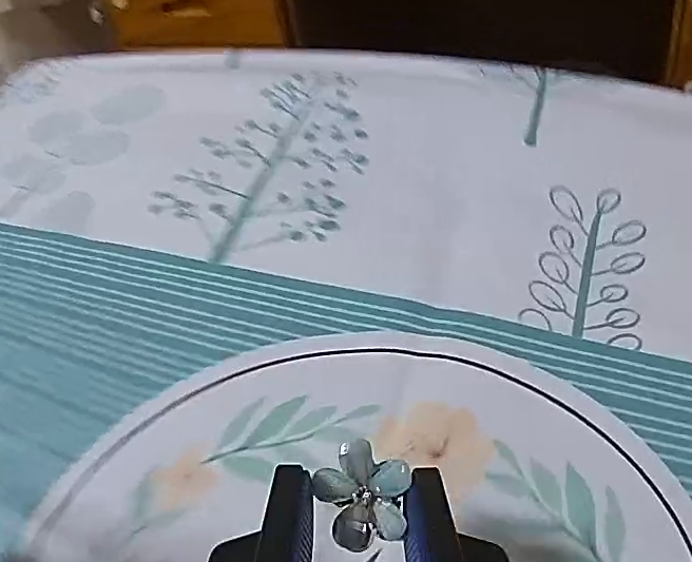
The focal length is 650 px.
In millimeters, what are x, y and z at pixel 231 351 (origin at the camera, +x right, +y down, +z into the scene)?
(-37, 23, 208)

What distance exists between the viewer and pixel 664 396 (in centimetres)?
17.2

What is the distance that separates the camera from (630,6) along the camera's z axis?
641 millimetres

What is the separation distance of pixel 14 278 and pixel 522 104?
9.21 inches

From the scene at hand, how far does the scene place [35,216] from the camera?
279 millimetres

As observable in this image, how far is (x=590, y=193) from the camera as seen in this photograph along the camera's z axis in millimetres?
231

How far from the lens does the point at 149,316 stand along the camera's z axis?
224 mm

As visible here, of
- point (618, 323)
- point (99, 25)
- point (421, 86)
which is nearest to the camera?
point (618, 323)

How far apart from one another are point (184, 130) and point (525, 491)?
0.748 ft

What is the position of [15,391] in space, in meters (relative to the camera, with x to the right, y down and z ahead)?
(-0.121, 0.038, 0.211)

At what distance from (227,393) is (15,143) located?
0.233m

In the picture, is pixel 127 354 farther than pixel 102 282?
No

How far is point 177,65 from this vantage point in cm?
34.9

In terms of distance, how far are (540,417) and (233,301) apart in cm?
11.0

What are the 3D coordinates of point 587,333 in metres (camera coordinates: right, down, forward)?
(0.075, 0.016, 0.191)

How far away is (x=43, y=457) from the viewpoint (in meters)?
0.191

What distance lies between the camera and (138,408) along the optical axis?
198mm

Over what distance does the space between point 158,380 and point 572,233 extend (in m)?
0.150

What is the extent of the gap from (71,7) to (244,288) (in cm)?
99.8

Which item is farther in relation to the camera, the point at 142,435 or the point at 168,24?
the point at 168,24

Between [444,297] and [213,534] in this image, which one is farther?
[444,297]

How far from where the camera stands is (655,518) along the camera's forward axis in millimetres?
149

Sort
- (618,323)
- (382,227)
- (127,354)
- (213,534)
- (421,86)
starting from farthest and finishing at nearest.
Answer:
1. (421,86)
2. (382,227)
3. (127,354)
4. (618,323)
5. (213,534)
